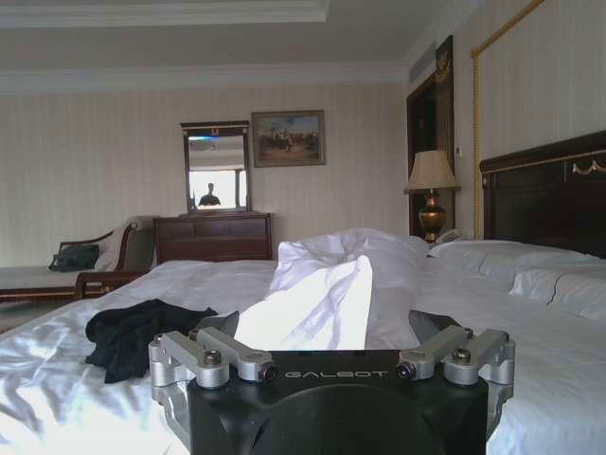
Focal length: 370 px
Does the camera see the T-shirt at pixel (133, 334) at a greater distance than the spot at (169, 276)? Nope
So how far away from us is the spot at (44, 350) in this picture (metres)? Approximately 0.868 metres
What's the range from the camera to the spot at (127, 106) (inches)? Approximately 159.4 inches
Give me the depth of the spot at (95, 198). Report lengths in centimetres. Approximately 409.6 centimetres
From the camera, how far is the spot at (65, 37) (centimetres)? Approximately 323.2 centimetres
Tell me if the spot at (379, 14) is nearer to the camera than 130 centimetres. Nope
